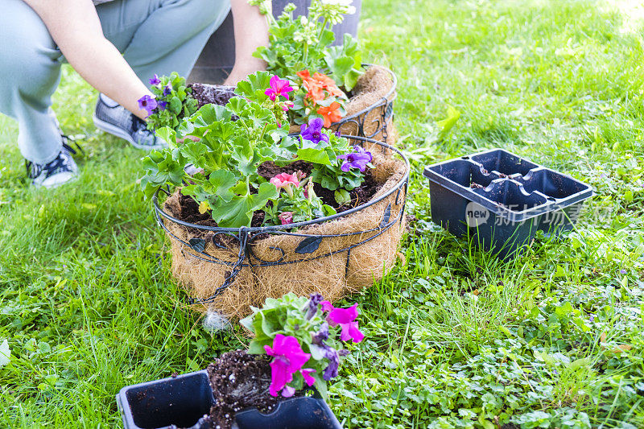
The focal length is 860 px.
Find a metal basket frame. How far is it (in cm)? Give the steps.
Position in the image: (285, 229)
Endpoints: (183, 253), (403, 200)
Apparent size = √((403 − 183)² + (253 − 200)²) = 226 px
Actual size ≈ 28.4 cm
Distance = focal length × actual size / apparent size = 860 × 28.4 / 226 = 108.1 cm
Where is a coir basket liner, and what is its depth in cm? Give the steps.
Position in the image: (292, 247)
Endpoints: (176, 278), (403, 218)
Apparent size = √((403 − 176)² + (278 − 218)²) = 235 px
Actual size ≈ 30.4 cm
Distance = focal length × actual size / apparent size = 860 × 30.4 / 235 = 111.3 cm
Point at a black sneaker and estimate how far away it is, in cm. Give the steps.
Position in the image: (125, 125)
Endpoints: (96, 105), (162, 148)
Apparent size = √((162 − 96)² + (148 − 105)²) = 79 px
Actual size ≈ 15.7 cm
Distance = focal length × actual size / apparent size = 860 × 15.7 / 79 = 170.9 cm
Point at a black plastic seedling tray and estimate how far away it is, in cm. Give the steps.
Position in the image: (502, 199)
Endpoints: (430, 192), (581, 205)
Apparent size = √((581 − 430)² + (205 − 192)²) = 152 px
Actual size ≈ 21.9 cm
Distance = focal length × actual size / apparent size = 860 × 21.9 / 152 = 123.9 cm
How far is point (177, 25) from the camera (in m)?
1.569
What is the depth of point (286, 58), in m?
1.382
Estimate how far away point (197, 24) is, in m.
1.592
